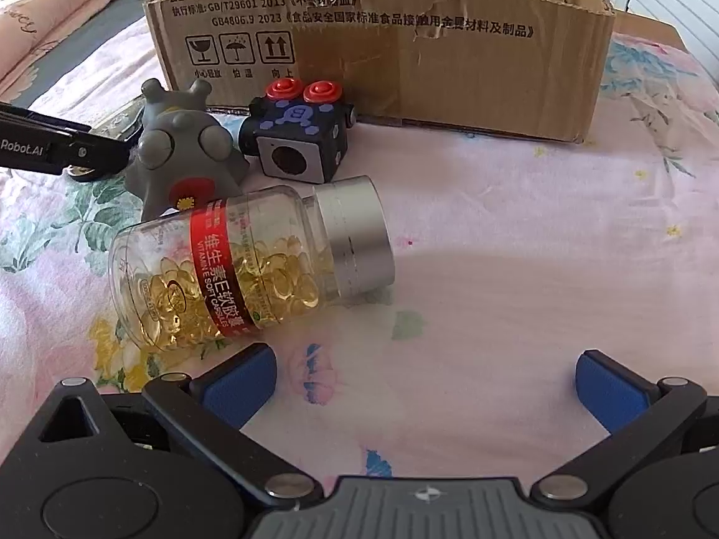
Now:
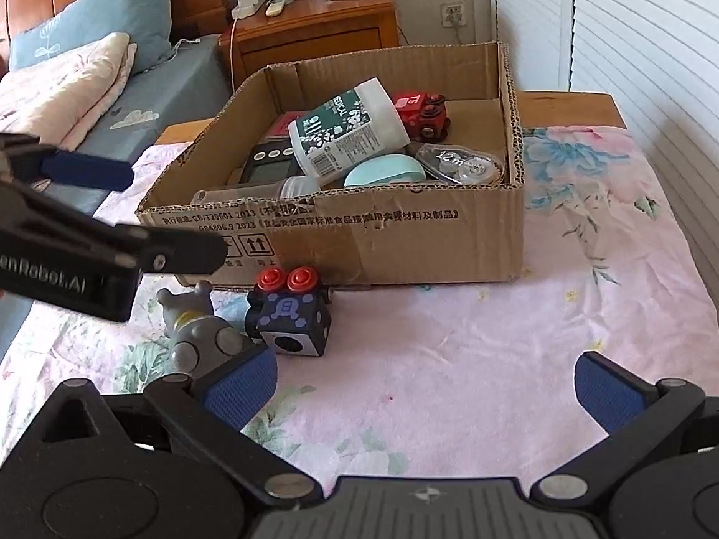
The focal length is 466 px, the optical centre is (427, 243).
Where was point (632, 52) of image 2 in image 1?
[698, 1]
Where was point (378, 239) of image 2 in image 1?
[428, 52]
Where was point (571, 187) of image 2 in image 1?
[638, 82]
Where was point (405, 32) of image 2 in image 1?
out of view
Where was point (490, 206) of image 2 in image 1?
[572, 31]
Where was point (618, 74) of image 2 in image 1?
[677, 24]
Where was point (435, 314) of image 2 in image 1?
[479, 160]
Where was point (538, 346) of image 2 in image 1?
[603, 217]
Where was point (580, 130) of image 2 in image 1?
[646, 42]
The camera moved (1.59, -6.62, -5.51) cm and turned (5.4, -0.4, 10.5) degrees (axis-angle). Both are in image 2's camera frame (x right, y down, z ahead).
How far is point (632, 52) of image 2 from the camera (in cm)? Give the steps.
Match in image 1: (698, 1)
Lens distortion: too large to triangulate
Depth ≈ 54.3 cm
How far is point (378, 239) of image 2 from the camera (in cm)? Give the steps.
Match in image 1: (428, 52)
Lens distortion: too large to triangulate
Depth ≈ 26.8 cm
